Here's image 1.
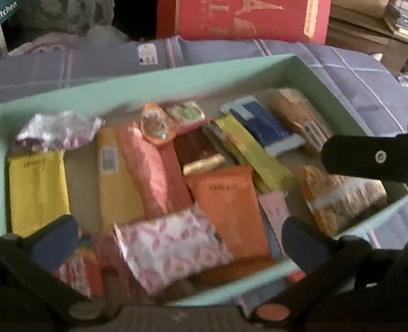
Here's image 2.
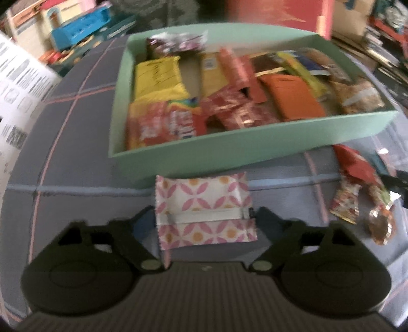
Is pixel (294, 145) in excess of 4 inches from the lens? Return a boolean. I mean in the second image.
true

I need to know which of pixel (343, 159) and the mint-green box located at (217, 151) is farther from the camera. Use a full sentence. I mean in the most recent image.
Between the mint-green box located at (217, 151) and pixel (343, 159), the one that lies farther from the camera is pixel (343, 159).

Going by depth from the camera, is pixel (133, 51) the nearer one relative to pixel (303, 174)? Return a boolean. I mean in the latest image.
false

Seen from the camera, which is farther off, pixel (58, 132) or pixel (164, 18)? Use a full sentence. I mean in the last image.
Of pixel (58, 132) and pixel (164, 18), the one sitting further away is pixel (164, 18).

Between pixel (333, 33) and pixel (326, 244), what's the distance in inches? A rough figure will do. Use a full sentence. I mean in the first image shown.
Measured point to point, pixel (333, 33) and pixel (326, 244) are 28 inches apart.

